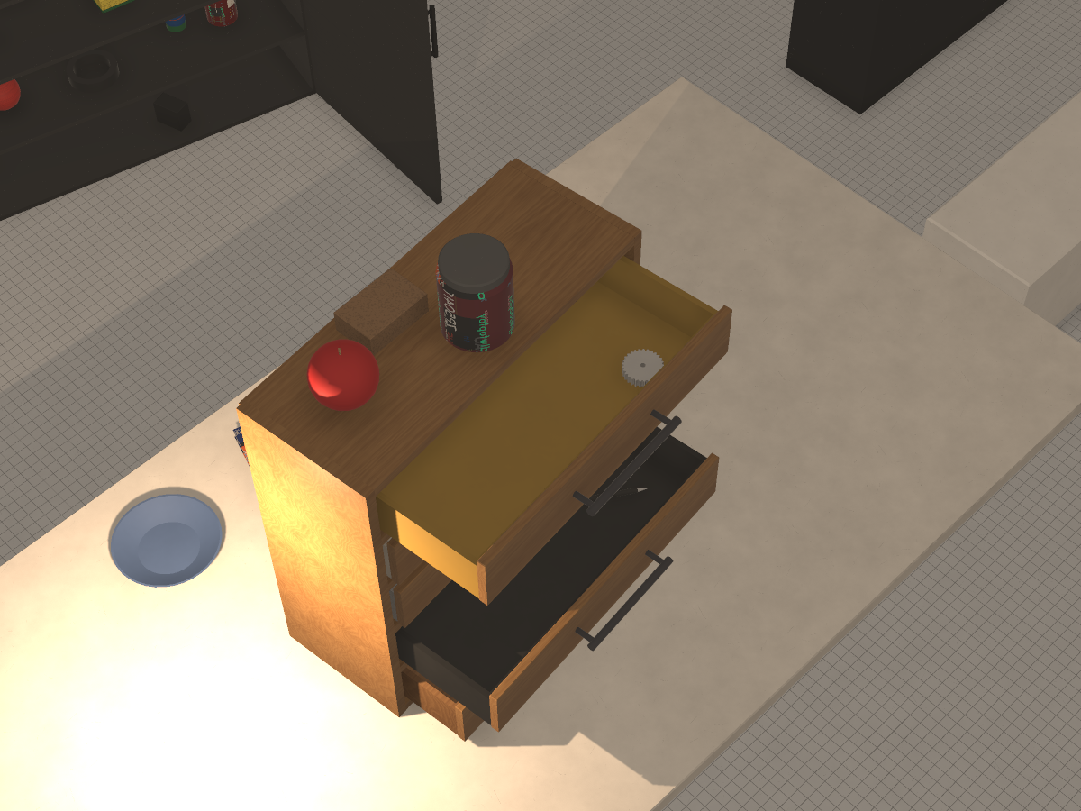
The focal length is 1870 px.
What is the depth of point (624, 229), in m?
2.303
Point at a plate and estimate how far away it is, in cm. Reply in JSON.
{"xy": [166, 541], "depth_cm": 264.8}
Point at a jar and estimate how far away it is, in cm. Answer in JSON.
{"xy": [476, 293], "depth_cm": 210.2}
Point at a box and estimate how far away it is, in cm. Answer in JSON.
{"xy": [381, 311], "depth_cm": 218.6}
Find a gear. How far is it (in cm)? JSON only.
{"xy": [640, 367], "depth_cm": 228.3}
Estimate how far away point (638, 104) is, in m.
4.070
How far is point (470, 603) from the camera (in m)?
2.449
